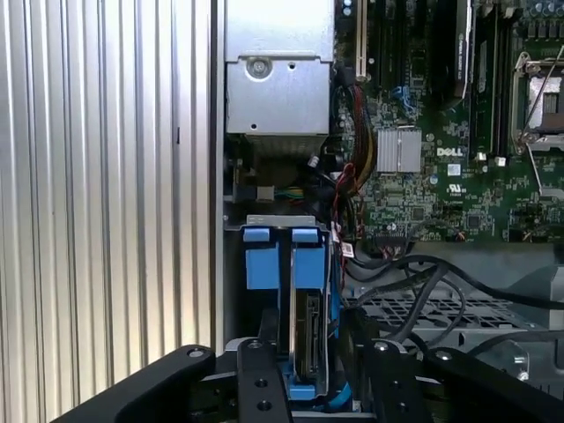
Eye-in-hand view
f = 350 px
Is the disk at pixel x=309, y=338 at less than 40 cm from the camera?
Answer:
Yes.
Work out how far the surface at x=253, y=218 is from the camera's viewpoint. Give it in cm. Number only.
Answer:
22.6
Camera distance of the surface at x=295, y=212, in cm? Number only.
Answer:
30.4
